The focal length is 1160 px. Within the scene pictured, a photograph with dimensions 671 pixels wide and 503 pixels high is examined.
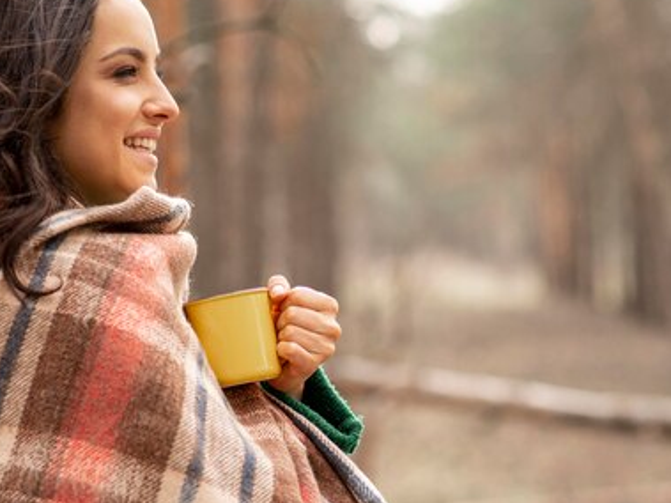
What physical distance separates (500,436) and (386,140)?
27820 mm

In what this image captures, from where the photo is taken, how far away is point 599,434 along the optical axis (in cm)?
1236

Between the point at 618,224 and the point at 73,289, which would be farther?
the point at 618,224

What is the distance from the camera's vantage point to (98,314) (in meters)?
1.77

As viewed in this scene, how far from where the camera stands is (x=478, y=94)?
31248 millimetres

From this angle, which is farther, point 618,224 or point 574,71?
point 618,224

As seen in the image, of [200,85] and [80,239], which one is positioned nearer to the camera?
[80,239]

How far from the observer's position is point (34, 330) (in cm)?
177

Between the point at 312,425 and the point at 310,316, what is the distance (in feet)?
0.66

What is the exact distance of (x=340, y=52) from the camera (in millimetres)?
21262

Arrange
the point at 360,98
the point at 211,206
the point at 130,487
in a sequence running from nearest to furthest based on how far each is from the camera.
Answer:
1. the point at 130,487
2. the point at 211,206
3. the point at 360,98

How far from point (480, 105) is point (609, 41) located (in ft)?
24.4

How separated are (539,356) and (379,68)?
7.30m

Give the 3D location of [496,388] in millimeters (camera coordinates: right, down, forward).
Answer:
(1219, 1038, 8770)

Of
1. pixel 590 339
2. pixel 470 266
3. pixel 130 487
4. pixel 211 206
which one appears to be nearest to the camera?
pixel 130 487

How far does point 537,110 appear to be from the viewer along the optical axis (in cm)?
2988

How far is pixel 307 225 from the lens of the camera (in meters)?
20.6

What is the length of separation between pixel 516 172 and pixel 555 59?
32.6 feet

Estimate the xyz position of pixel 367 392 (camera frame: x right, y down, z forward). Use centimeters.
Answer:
(23, 101, 833)

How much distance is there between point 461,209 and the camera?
5428 centimetres

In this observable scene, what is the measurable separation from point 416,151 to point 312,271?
22.7 meters

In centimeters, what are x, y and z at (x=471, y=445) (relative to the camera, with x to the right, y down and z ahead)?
(151, 215, 1284)

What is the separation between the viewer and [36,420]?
1.73 m
